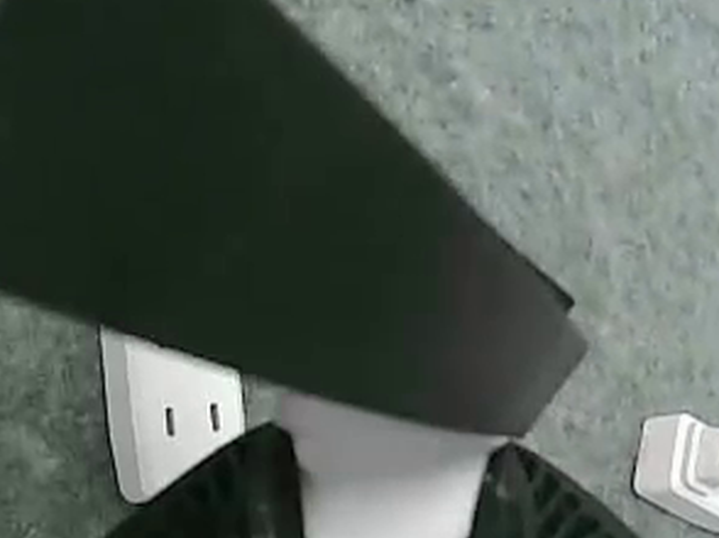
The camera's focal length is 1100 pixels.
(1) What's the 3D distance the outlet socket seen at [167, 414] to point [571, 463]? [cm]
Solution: 15.6 cm
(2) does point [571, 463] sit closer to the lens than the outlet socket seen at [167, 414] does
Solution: nope
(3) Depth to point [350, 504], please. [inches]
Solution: 4.6 in
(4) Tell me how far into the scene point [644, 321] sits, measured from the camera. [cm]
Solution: 41.2 cm
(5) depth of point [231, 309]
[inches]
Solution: 3.0 in
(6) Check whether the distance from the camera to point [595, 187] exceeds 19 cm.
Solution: yep
